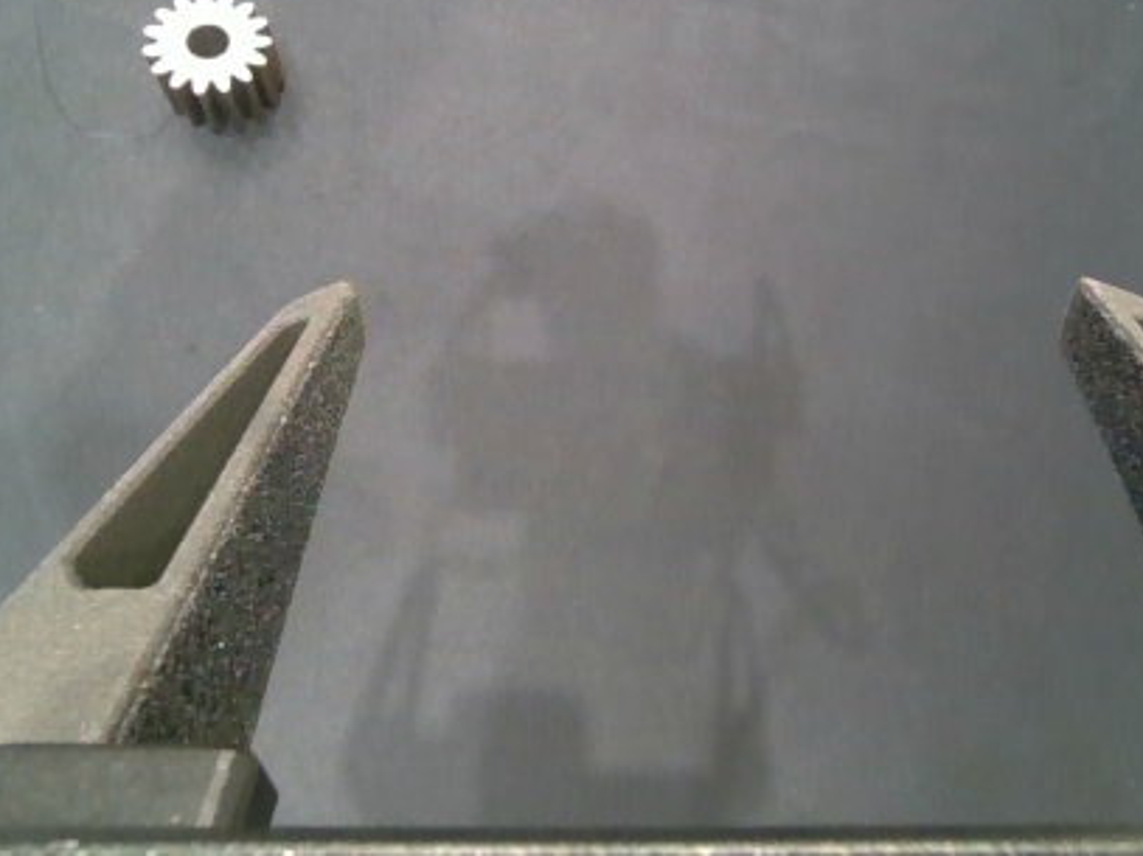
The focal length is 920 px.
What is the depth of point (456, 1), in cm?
36.6
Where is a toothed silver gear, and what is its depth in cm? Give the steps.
Pixel: (209, 51)
Edge pixels: (194, 0), (233, 126)
Size in pixels = √((233 − 194)² + (126 − 0)²) = 132 px
True size ≈ 4.5 cm
Distance from the camera = focal length × true size ÷ size in pixels = 920 × 4.5 ÷ 132 = 31.4 cm
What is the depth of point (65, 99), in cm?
32.9
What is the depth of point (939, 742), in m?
0.306
